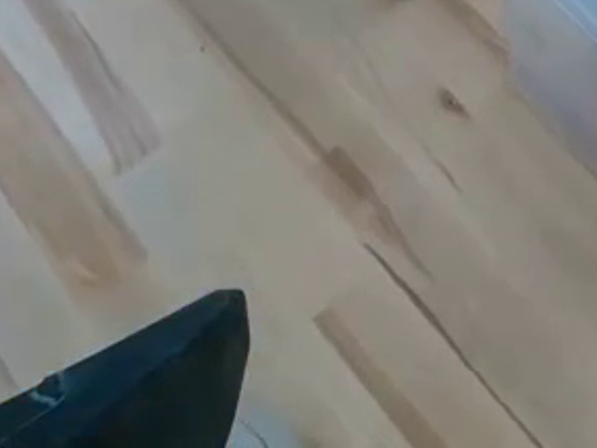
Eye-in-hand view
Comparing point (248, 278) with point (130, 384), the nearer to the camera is point (130, 384).
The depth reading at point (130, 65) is 40.3cm.
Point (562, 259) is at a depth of 31.9cm.
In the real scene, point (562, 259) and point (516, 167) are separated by 5.3cm, point to point.
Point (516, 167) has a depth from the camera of 33.7cm.
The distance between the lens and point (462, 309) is 32.4cm.
